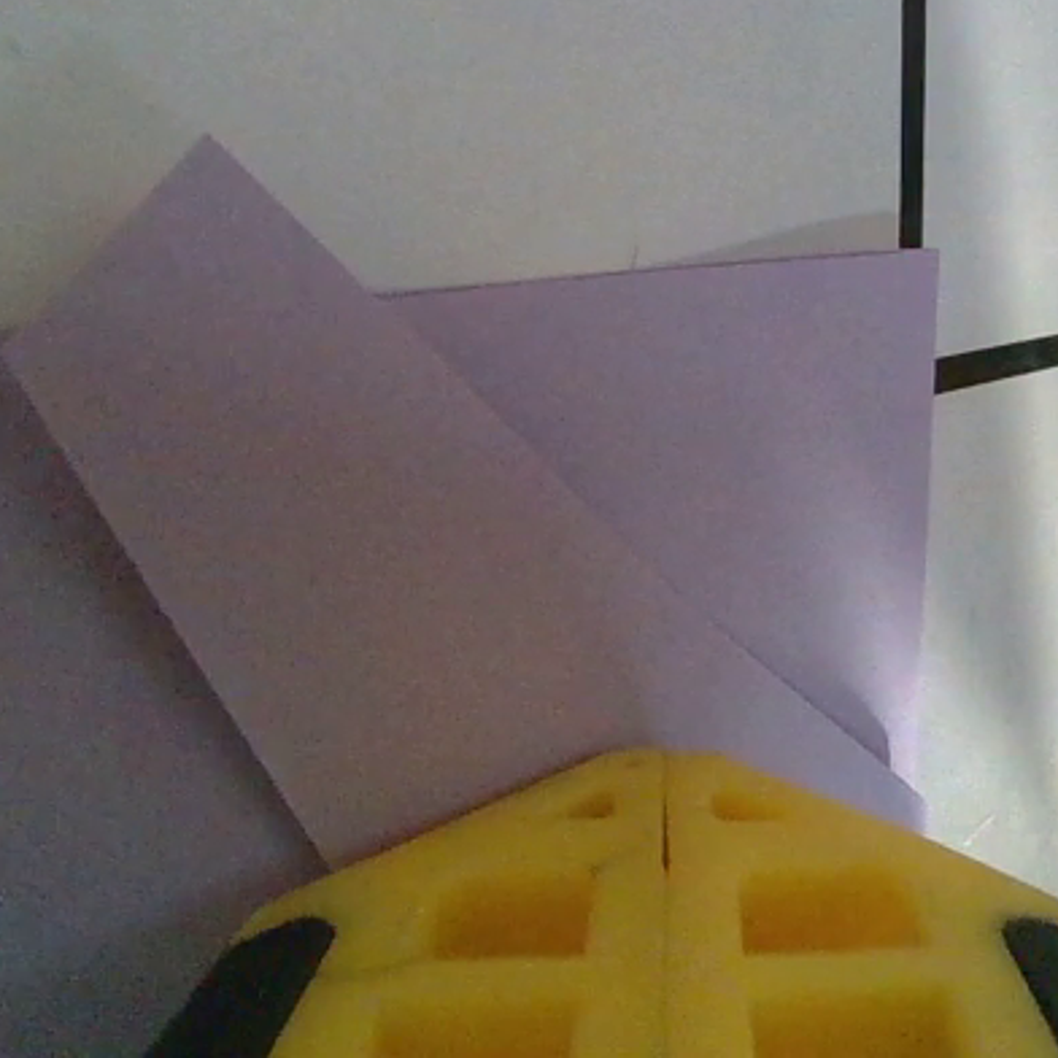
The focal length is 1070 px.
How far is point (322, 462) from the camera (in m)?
0.070
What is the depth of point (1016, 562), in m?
0.132
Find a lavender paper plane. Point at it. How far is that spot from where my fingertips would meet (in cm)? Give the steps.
Where the fingertips would meet: at (650, 805), depth ≈ 9.4 cm
Lavender paper plane: at (414, 619), depth ≈ 7.6 cm
Ahead = object depth - fingertip depth = 7.6 - 9.4 = -1.8 cm
Right of the fingertips ≈ -1.7 cm
Down from the fingertips ≈ -2.0 cm
Total distance = √(ahead² + right² + down²) = √((-1.8)² + (-1.7)² + (-2.0)²) = 3.2 cm
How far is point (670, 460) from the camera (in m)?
0.092
